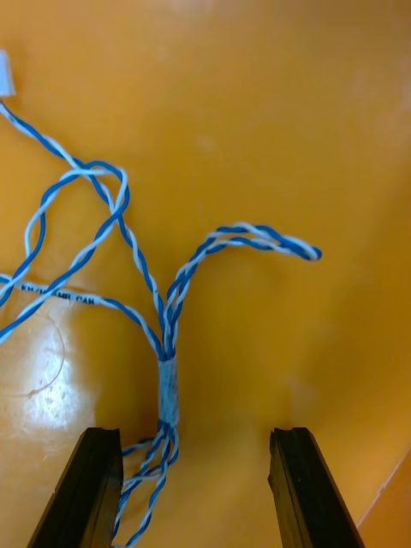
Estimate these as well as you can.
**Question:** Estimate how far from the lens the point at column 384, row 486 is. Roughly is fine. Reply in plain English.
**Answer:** The point at column 384, row 486 sits about 117 millimetres away.

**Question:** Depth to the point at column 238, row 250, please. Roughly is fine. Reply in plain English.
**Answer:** It's roughly 91 millimetres from the lens.

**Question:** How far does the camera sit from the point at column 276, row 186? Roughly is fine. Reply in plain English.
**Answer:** I'd estimate 87 millimetres.

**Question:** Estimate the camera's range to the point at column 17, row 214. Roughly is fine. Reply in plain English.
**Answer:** Around 86 millimetres.

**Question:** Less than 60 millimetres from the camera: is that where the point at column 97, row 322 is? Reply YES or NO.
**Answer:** NO

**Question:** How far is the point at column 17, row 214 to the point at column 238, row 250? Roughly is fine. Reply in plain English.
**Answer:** Close to 58 millimetres.

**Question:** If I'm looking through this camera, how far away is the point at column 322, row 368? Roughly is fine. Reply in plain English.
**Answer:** It's 103 millimetres away.

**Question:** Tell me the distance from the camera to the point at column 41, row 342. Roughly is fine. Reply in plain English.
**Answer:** The depth is 96 millimetres.

